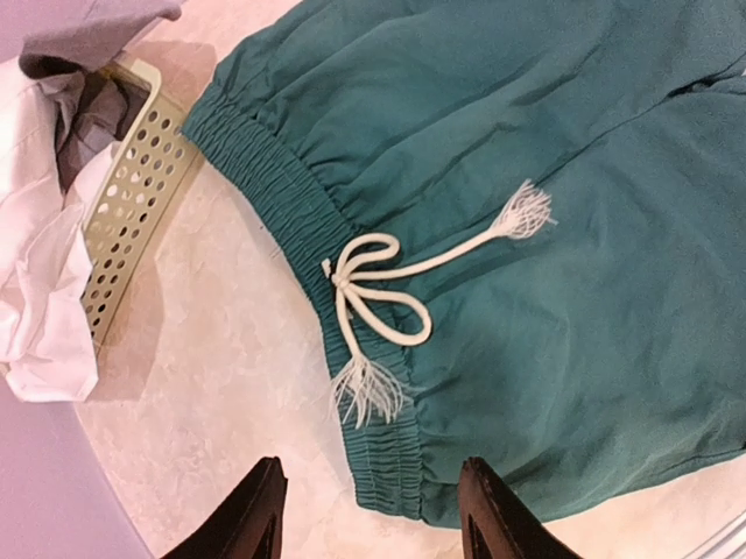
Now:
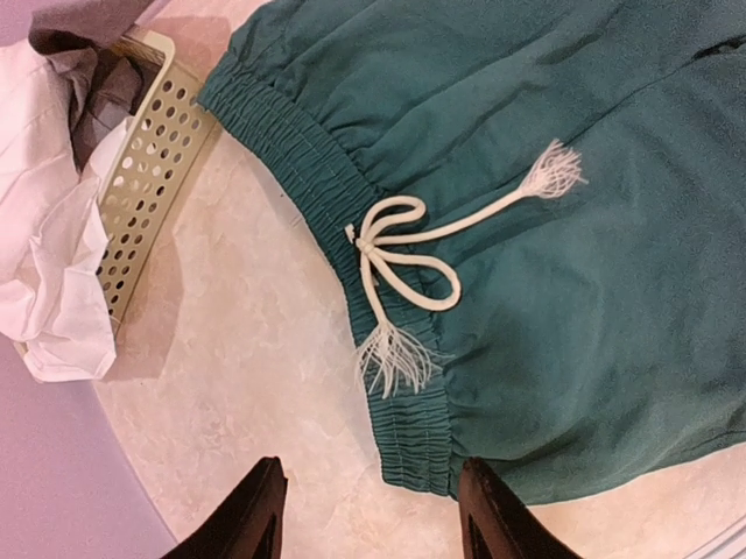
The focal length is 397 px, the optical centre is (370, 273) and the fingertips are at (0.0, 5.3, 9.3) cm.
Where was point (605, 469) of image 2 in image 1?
[573, 493]
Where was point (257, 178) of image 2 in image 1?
[237, 209]
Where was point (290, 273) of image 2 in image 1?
[268, 303]
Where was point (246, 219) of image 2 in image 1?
[226, 249]
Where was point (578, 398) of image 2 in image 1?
[546, 427]
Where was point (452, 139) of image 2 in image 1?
[428, 178]
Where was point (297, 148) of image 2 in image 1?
[277, 182]
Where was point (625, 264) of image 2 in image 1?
[593, 301]
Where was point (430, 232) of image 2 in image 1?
[404, 269]
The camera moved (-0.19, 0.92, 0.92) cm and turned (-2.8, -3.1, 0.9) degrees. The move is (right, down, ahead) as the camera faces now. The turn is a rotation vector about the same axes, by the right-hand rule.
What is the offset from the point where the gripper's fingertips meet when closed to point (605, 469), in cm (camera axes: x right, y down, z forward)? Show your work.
In image 1: (573, 493)
Lens distortion: too large to triangulate
Estimated depth ≈ 18.9 cm
Right of the camera ≈ 14.1 cm
Down from the camera ≈ 11.7 cm
Offset = (right, down, depth) − fingertips = (14.1, 11.7, 18.9) − (0.0, 5.3, 9.3) = (14.1, 6.4, 9.6) cm
Is that point where the fingertips would close? no
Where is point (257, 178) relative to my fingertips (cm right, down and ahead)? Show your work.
In image 1: (237, 209)
Lens distortion: too large to triangulate
Estimated depth ≈ 28.5 cm
Right of the camera ≈ -8.5 cm
Down from the camera ≈ -7.1 cm
Offset = (right, down, depth) − fingertips = (-8.5, -7.1, 28.5) − (0.0, 5.3, 9.3) = (-8.5, -12.4, 19.2) cm
Is that point where the fingertips would close? no
